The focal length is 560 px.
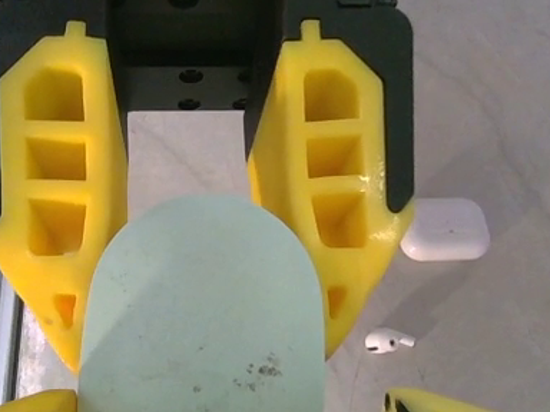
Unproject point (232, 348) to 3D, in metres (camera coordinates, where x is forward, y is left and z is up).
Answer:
(0.086, 0.007, -0.022)

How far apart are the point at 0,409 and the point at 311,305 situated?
0.05 m

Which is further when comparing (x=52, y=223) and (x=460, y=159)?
(x=460, y=159)

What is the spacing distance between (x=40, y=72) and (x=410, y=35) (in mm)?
70

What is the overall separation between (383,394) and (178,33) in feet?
0.94

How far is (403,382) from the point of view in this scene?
1.179 ft

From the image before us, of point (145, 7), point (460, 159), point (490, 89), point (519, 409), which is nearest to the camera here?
point (145, 7)

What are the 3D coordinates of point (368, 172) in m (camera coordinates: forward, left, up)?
(0.109, -0.018, 0.006)

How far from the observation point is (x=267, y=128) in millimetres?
124

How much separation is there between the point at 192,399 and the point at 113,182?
43 millimetres

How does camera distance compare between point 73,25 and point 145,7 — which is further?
point 145,7

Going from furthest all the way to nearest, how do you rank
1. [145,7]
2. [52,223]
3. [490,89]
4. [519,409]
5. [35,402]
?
[490,89]
[519,409]
[145,7]
[52,223]
[35,402]

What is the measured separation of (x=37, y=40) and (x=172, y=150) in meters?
0.32

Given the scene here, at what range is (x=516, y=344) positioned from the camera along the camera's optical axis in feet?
1.24

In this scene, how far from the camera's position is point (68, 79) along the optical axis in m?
0.10

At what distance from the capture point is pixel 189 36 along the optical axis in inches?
5.42

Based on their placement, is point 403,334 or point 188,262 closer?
point 188,262

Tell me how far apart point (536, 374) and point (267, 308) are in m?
0.34

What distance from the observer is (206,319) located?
0.09 metres

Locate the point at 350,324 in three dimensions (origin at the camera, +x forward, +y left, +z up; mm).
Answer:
(109, -14, -23)

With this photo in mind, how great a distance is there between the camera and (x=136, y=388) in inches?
3.30

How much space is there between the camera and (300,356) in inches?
3.45

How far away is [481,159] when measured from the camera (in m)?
0.44
